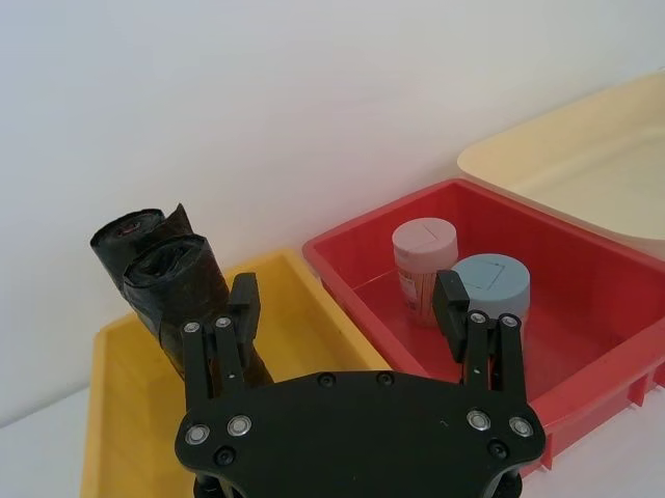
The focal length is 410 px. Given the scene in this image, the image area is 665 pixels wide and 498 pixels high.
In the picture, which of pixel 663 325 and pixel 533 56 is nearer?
pixel 663 325

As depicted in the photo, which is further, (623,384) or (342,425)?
(623,384)

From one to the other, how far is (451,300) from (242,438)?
0.311ft

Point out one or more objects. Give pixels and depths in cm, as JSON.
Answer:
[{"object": "garbage bag", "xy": [178, 285], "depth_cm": 20.2}, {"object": "yellow bin", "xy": [114, 385], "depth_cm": 32.5}]

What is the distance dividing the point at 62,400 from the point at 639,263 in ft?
1.64

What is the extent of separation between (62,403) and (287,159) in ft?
1.03

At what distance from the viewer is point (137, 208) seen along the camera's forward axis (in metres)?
0.35

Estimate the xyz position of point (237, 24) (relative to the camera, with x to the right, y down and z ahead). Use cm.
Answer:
(-7.9, -18.9, 33.9)

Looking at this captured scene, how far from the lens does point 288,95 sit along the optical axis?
38.1 cm

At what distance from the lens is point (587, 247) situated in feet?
1.02

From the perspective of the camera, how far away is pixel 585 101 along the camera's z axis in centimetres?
54.7

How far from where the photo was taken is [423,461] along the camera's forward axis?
97 millimetres

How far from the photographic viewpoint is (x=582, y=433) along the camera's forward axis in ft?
0.85

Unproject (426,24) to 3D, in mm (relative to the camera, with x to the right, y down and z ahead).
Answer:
(101, -240, 430)

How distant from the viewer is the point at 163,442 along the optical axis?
0.32m

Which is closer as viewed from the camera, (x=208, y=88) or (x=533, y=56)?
(x=208, y=88)

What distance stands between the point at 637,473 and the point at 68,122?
1.469ft

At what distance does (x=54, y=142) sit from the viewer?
1.000 feet
